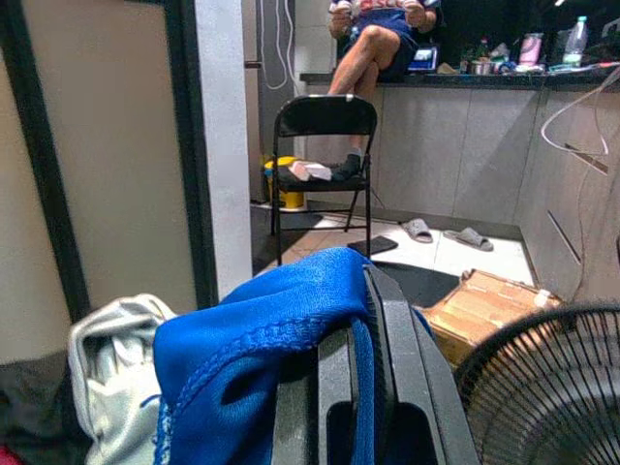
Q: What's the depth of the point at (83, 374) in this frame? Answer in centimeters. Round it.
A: approximately 29 centimeters
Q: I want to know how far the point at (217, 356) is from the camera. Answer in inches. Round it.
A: approximately 3 inches
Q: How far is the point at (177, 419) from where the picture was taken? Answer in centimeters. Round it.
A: approximately 8 centimeters
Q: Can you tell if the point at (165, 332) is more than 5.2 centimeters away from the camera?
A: yes
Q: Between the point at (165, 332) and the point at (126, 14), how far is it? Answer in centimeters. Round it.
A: approximately 96 centimeters
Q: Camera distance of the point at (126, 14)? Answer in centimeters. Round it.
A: approximately 83 centimeters
